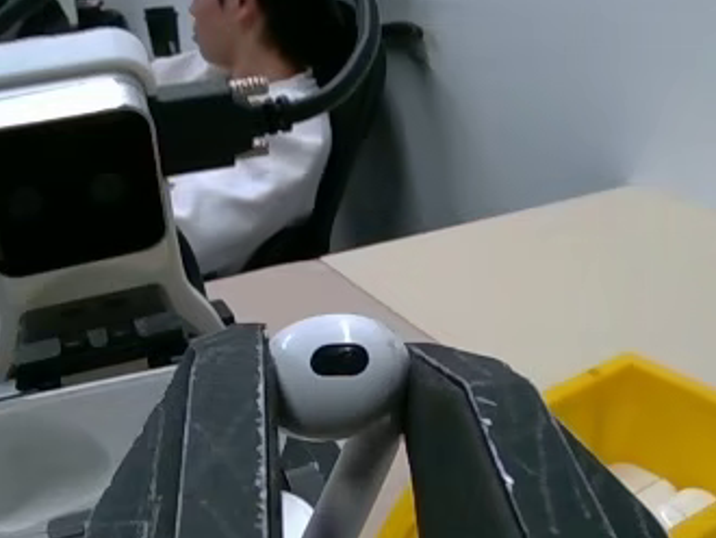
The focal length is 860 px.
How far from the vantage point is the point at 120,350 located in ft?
0.60

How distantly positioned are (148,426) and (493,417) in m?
0.03

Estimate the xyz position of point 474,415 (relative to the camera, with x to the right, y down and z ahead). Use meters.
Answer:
(0.010, 0.013, 0.076)

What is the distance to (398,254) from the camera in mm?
830

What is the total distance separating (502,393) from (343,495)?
0.04m

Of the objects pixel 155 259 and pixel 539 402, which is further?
pixel 155 259

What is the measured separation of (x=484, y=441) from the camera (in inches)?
2.85

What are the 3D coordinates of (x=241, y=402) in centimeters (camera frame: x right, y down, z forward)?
(-1.0, 1.2, 7.4)

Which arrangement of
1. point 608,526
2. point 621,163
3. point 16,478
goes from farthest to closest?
point 621,163 → point 16,478 → point 608,526

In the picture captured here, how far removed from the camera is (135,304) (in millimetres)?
191

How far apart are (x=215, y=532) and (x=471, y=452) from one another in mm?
24

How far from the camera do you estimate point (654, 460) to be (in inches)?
17.59

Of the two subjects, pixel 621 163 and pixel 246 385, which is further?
pixel 621 163

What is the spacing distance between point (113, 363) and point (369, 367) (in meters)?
0.10

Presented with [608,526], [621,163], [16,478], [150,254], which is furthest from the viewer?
[621,163]

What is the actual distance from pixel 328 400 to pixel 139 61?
0.383 feet

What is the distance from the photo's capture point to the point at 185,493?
6.4cm

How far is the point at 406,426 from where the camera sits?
0.321 feet

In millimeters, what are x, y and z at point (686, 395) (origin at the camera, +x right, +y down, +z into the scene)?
(159, 62, 433)

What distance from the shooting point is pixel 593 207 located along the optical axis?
915 millimetres

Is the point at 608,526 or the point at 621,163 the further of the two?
the point at 621,163

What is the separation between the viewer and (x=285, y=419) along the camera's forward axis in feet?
0.31
